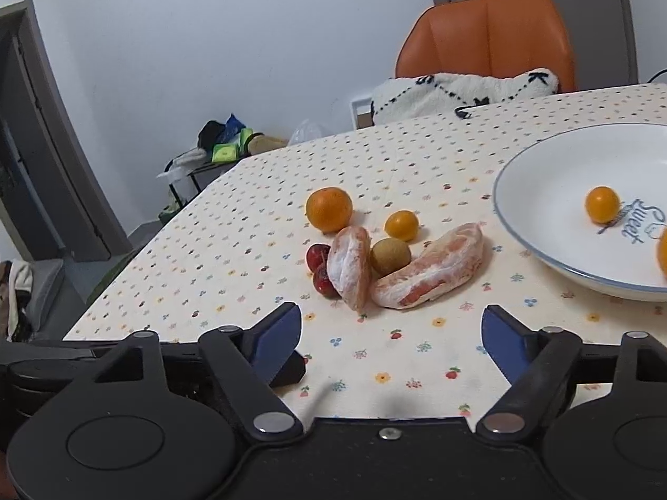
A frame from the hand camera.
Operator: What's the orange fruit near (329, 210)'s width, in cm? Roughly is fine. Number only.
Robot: 4
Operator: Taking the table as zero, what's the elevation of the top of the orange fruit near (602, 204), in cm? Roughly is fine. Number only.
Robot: 3
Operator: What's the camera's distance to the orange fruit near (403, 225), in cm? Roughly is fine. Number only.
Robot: 29
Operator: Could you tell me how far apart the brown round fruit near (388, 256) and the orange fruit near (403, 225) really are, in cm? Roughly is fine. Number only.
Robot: 4
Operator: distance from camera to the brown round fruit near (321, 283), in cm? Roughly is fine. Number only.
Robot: 26
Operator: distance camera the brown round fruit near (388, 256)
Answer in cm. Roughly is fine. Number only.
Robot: 26
